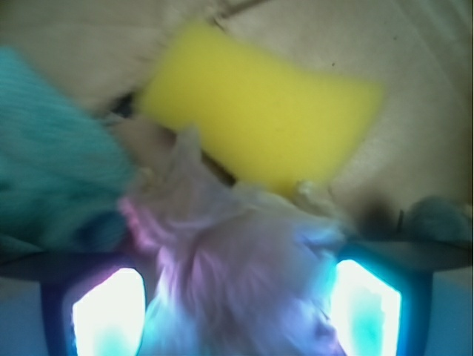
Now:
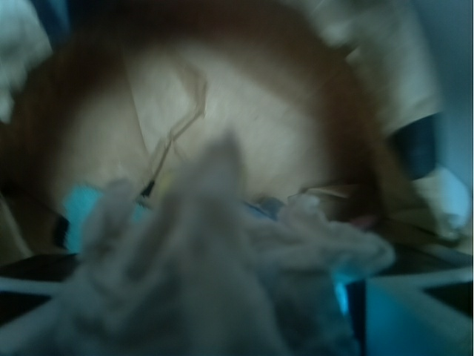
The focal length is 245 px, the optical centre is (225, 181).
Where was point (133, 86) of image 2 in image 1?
out of view
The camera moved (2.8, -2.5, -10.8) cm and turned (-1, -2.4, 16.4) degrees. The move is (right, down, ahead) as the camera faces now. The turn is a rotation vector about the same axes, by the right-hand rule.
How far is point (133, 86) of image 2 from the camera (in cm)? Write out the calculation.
In image 1: out of view, so can't triangulate
Depth by eye ~ 17.2 cm
